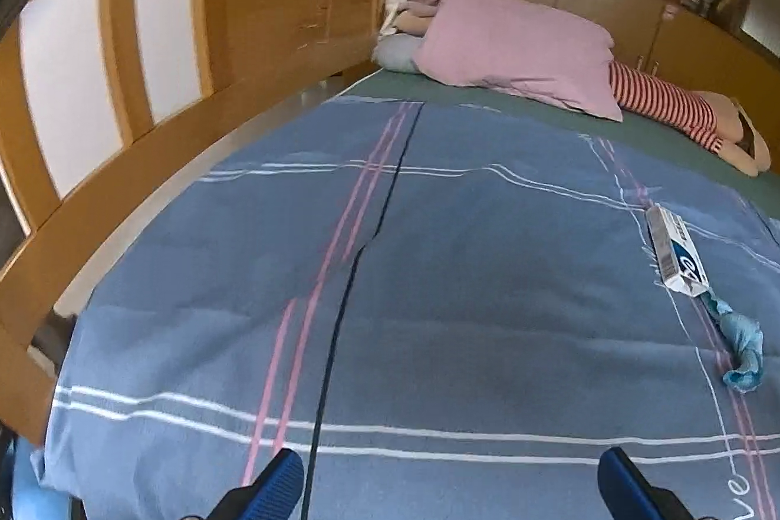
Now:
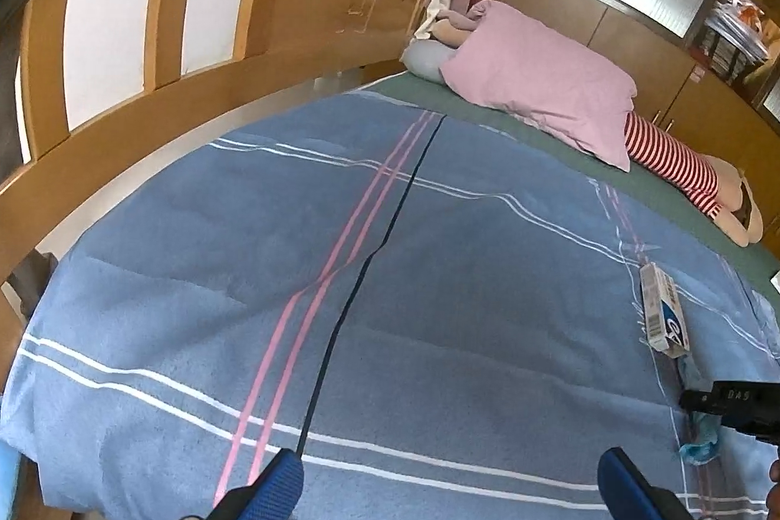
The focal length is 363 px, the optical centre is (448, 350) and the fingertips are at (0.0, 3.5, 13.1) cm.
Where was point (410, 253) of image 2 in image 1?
[403, 239]
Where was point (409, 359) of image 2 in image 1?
[412, 341]
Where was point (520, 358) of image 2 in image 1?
[527, 321]
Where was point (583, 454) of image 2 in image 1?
[603, 408]
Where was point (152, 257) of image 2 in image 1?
[160, 293]
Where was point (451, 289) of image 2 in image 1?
[448, 266]
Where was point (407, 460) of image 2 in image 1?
[420, 437]
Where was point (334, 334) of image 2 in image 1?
[336, 329]
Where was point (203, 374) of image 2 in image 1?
[215, 388]
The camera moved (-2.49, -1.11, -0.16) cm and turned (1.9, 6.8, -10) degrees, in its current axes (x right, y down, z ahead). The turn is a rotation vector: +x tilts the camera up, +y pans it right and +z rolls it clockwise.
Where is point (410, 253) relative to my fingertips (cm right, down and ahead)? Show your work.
In image 1: (403, 239)
Lens distortion: small
Corrected for the turn = (403, 239) rotated by (-1.9, -6.8, 10) degrees = (379, 240)
Shift in x = 379 - 410 = -31 px
Pixels from centre = 379 - 448 = -69 px
Depth = (focal length × move right - pixels from centre × move ahead) / shift = (363 × (-2.49) - (-69) × (-0.16)) / (-31) = (-903.87 - 11.04) / (-31) = -914.91 / (-31) = 29.5 cm
Right of the camera ≈ -3.2 cm
Down from the camera ≈ -8.1 cm
From the fingertips = (right, down, depth) - fingertips = (-3.2, -8.1, 29.5) - (0.0, 3.5, 13.1) = (-3.2, -11.6, 16.4) cm
If I closed now, would that point be between the fingertips? no
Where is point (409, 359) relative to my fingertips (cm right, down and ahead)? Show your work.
In image 1: (412, 341)
Lens distortion: small
Corrected for the turn = (412, 341) rotated by (-1.9, -6.8, 10) degrees = (369, 343)
Shift in x = 369 - 409 = -40 px
Pixels from centre = 369 - 448 = -79 px
Depth = (focal length × move right - pixels from centre × move ahead) / shift = (363 × (-2.49) - (-79) × (-0.16)) / (-40) = (-903.87 - 12.64) / (-40) = -916.51 / (-40) = 22.9 cm
Right of the camera = (x - centre x) × depth / focal length = (409 - 448) × 22.9 / 363 = -2.5 cm
Down from the camera = (y - centre y) × depth / focal length = (359 - 350) × 22.9 / 363 = 0.6 cm
From the fingertips = (right, down, depth) - fingertips = (-2.5, 0.6, 22.9) - (0.0, 3.5, 13.1) = (-2.5, -2.9, 9.8) cm
If I closed now, would that point be between the fingertips? no
